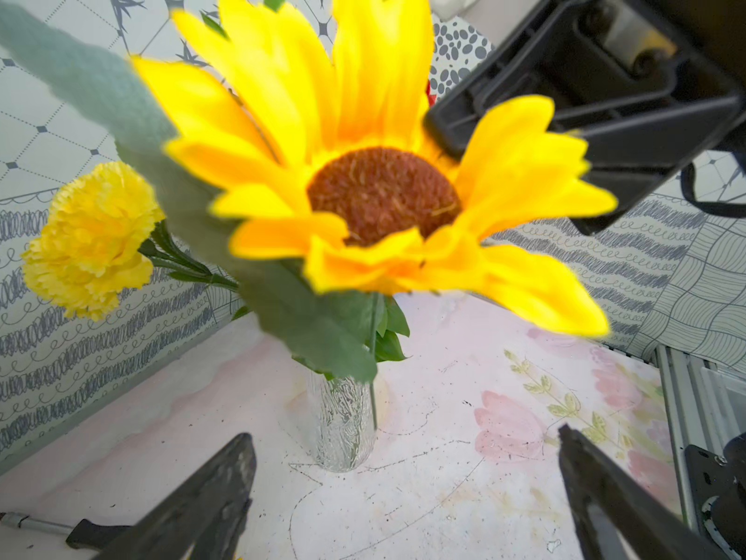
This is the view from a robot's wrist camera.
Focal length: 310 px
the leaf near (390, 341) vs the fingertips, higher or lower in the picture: Higher
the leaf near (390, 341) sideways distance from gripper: Left 0.015 meters
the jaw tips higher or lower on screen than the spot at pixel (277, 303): Lower
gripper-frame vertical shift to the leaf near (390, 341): Down 0.091 meters
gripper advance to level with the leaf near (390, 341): 0.164 meters
